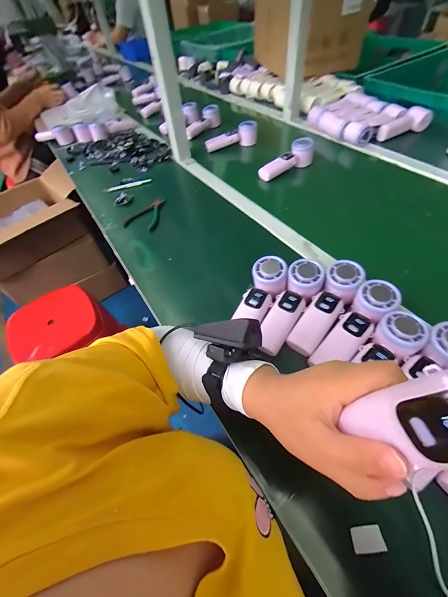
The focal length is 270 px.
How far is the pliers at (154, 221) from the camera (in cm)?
65.0
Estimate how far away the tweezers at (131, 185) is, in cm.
76.2
